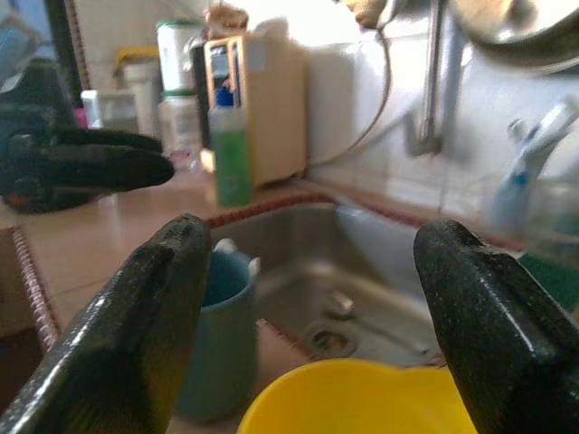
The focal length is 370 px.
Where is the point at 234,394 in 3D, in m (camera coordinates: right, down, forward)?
(-0.035, 0.116, 0.230)

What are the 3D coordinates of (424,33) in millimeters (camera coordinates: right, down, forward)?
(213, -280, 573)

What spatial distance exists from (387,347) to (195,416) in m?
0.377

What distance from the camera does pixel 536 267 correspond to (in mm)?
370

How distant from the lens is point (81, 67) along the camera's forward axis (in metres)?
1.035

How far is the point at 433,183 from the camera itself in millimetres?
619

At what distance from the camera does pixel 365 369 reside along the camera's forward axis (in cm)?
19.3

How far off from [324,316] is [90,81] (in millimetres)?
957

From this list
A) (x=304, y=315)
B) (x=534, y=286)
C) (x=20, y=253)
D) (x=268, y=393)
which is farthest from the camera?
(x=304, y=315)

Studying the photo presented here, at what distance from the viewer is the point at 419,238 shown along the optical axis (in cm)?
9.5

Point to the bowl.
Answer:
(362, 398)

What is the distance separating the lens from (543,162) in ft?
1.474

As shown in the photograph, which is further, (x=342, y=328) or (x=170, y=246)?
(x=342, y=328)

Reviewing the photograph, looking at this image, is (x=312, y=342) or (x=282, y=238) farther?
(x=282, y=238)

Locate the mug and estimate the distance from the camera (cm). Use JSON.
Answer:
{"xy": [218, 326], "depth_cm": 20.4}

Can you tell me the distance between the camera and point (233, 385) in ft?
0.744

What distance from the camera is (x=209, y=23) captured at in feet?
2.259

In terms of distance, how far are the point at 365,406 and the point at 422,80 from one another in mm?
541

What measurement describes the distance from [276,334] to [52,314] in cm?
23.1
